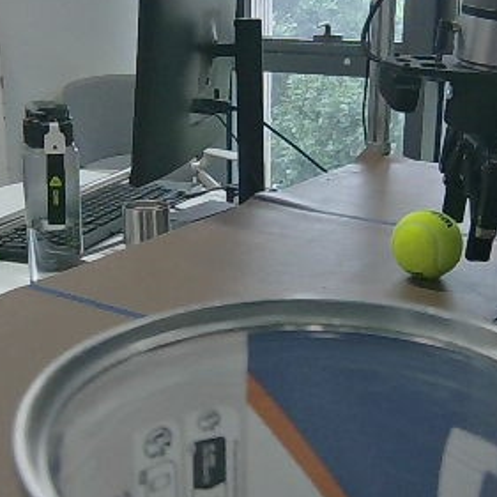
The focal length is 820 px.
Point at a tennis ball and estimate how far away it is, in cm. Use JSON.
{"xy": [425, 237], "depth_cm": 76.7}
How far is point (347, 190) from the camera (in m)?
1.15
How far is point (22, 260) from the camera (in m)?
1.17
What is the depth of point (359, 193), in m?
1.14
